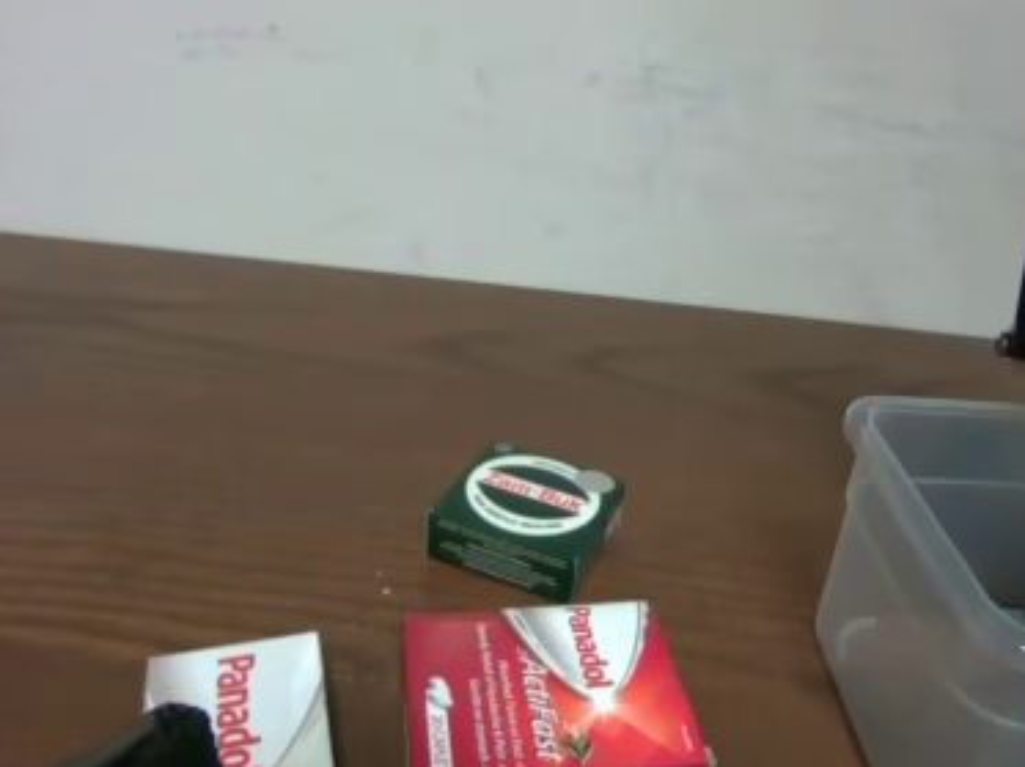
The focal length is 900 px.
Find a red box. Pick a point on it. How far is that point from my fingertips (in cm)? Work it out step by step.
Where the fingertips would meet: at (614, 748), depth ≈ 9.5 cm
Red box: at (556, 749), depth ≈ 26.1 cm
Ahead = object depth − fingertip depth = 26.1 − 9.5 = 16.6 cm
Right of the fingertips ≈ -1.9 cm
Down from the fingertips ≈ 5.9 cm
Total distance = √(ahead² + right² + down²) = √(16.6² + (-1.9)² + 5.9²) = 17.7 cm
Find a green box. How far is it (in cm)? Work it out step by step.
Pixel: (520, 523)
Edges: (447, 490), (603, 545)
Size in pixels = √((603 − 447)² + (545 − 490)²) = 165 px
Physical size ≈ 6.8 cm
Depth = focal length × physical size ÷ size in pixels = 900 × 6.8 ÷ 165 = 37.1 cm
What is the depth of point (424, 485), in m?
0.410
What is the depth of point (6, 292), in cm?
51.0
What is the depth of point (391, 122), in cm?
55.3
